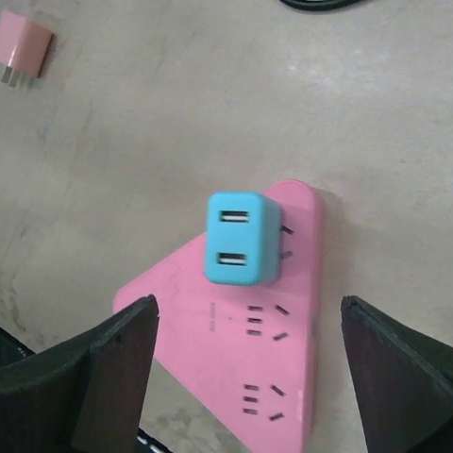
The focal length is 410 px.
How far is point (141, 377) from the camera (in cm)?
12.5
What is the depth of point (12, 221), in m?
0.365
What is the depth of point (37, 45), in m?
0.343
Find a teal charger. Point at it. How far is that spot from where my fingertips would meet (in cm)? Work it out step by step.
Where the fingertips would meet: pixel (249, 305), depth ≈ 14.8 cm
Teal charger: pixel (243, 219), depth ≈ 17.3 cm
Forward = object depth - fingertip depth = 17.3 - 14.8 = 2.5 cm
Right of the fingertips ≈ -0.3 cm
Down from the fingertips ≈ -3.2 cm
Straight-line distance = √(forward² + right² + down²) = √(2.5² + (-0.3)² + (-3.2)²) = 4.1 cm
